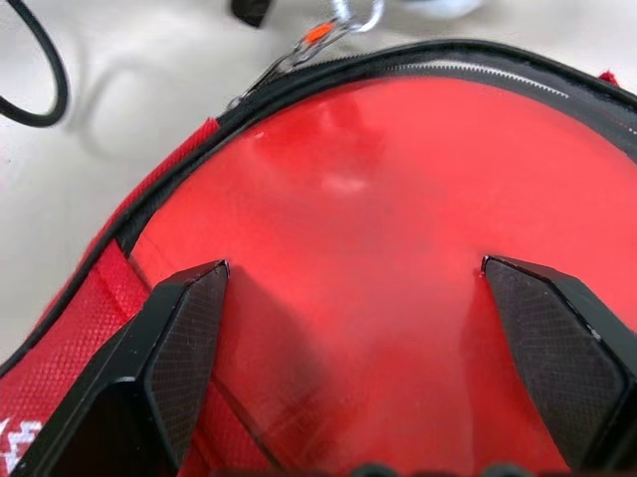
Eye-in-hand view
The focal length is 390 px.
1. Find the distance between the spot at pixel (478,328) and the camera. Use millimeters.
96
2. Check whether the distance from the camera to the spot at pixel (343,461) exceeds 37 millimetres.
Yep.
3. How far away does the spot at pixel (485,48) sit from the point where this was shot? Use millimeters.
139
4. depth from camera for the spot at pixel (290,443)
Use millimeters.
85
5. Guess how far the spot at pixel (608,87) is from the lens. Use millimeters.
129
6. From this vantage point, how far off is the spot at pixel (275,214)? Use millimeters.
111
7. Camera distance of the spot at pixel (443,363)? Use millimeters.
93
